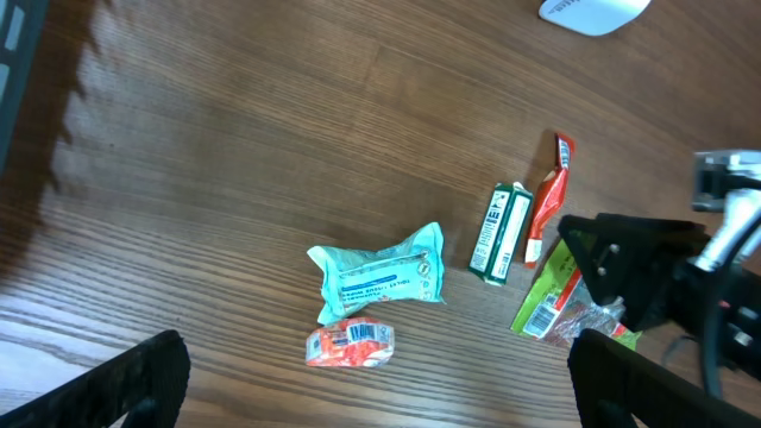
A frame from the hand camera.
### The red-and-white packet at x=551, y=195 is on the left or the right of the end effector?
Right

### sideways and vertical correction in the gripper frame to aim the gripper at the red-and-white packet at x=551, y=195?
Right by 0.175 meters / down by 0.085 meters

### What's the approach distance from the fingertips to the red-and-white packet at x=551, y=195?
0.297 meters

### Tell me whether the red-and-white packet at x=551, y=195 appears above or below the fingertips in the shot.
Above

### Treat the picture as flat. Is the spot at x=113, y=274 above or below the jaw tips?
Above

